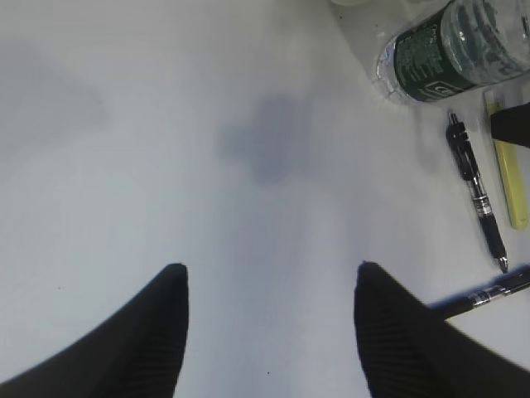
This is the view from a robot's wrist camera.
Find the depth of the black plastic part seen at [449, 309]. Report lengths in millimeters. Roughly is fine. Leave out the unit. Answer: 341
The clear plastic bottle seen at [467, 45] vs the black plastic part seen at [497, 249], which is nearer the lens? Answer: clear plastic bottle
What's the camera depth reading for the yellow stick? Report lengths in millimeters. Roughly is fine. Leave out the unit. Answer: 358
